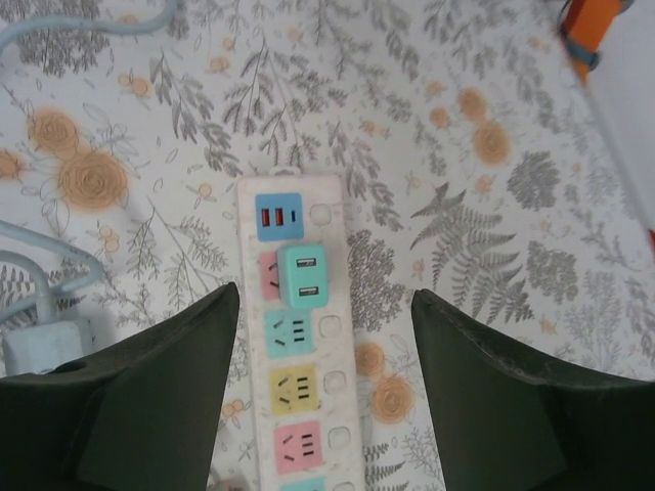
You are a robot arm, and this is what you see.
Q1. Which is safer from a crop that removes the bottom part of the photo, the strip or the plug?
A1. the plug

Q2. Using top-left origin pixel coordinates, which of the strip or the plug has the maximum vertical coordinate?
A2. the strip

